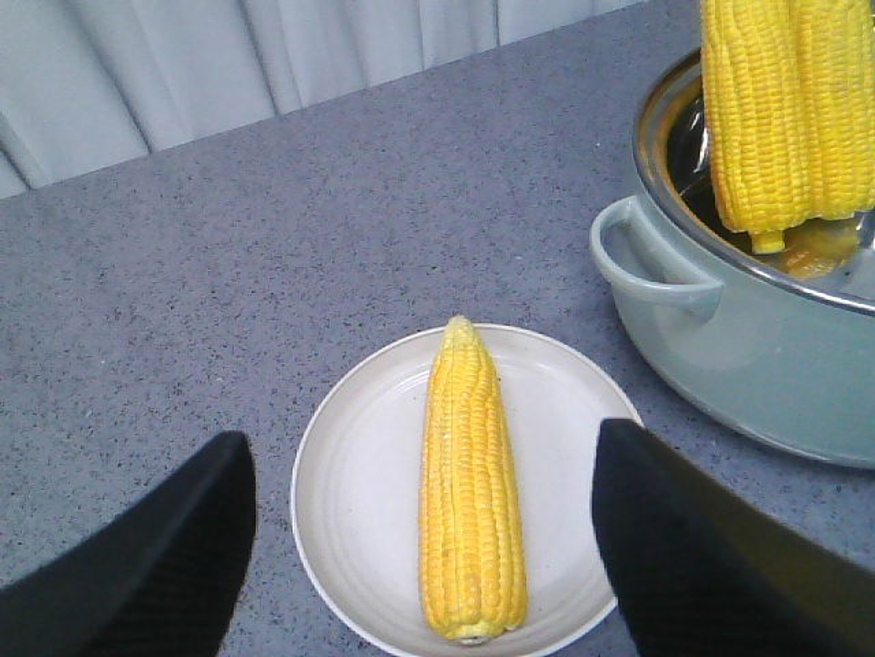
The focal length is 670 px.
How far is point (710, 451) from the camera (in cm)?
38.5
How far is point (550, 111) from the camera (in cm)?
62.6
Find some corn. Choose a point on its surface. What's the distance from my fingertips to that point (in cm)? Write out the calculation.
Where the fingertips would meet: pixel (423, 466), depth ≈ 12.0 cm
Corn: pixel (472, 567), depth ≈ 31.0 cm
Ahead = object depth - fingertip depth = 31.0 - 12.0 = 19.0 cm
Right of the fingertips ≈ 2.3 cm
Down from the fingertips ≈ 9.3 cm
Distance = sqrt(ahead^2 + right^2 + down^2) = sqrt(19.0^2 + 2.3^2 + 9.3^2) = 21.3 cm
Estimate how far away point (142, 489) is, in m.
0.424
